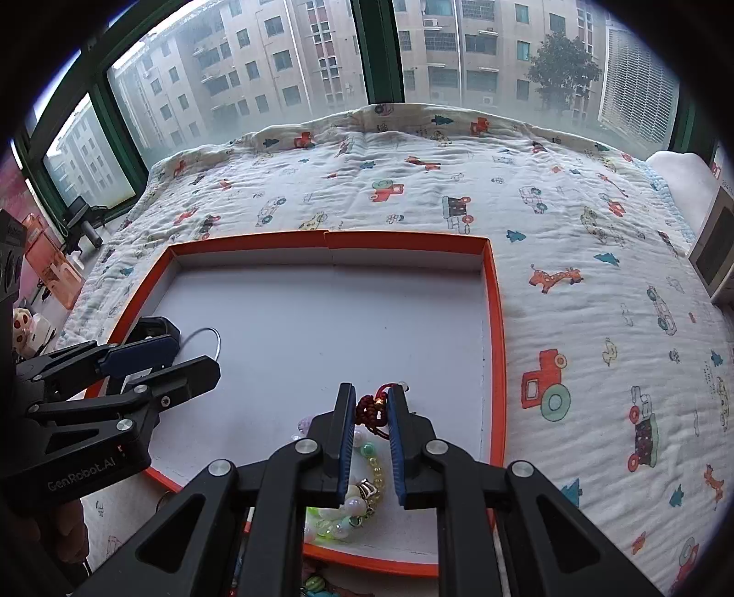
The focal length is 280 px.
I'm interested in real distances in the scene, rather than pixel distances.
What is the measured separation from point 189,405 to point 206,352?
4.3 centimetres

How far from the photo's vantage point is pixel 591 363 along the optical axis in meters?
0.141

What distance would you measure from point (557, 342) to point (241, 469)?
18.6cm

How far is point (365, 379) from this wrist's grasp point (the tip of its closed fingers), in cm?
3.2

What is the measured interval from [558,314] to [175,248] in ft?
1.159

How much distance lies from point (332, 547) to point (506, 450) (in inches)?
4.07

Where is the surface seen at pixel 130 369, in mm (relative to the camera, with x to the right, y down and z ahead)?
(-154, 33, 132)

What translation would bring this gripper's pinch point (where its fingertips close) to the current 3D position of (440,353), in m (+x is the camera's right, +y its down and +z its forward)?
(0.042, -0.015, 0.034)

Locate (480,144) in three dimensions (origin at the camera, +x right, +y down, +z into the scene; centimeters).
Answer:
(16.0, -24.7, 32.4)

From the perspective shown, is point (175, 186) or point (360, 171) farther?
point (175, 186)

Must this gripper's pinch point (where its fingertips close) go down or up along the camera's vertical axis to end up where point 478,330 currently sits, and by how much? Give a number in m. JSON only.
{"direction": "up", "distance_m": 0.028}

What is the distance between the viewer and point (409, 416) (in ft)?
0.313

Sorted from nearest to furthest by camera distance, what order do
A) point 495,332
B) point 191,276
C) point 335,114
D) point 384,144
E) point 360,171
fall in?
point 495,332 → point 191,276 → point 360,171 → point 384,144 → point 335,114

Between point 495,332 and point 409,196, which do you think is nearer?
point 495,332

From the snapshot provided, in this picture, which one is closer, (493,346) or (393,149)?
(493,346)

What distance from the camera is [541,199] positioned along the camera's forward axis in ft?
0.795

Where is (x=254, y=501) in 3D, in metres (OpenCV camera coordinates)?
(-0.032, 0.052, 0.063)

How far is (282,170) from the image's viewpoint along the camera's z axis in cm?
34.8

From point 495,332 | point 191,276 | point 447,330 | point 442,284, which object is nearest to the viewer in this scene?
point 495,332

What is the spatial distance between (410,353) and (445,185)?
20.3cm

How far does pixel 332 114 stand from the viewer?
0.391 meters

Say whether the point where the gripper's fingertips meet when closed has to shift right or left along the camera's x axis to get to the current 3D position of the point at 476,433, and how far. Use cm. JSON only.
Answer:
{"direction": "right", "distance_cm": 5.6}

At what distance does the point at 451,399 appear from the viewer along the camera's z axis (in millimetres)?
147

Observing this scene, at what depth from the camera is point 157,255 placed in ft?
0.969

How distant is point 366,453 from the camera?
0.131 metres

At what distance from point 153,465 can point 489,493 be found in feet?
0.689

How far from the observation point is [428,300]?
0.188 metres
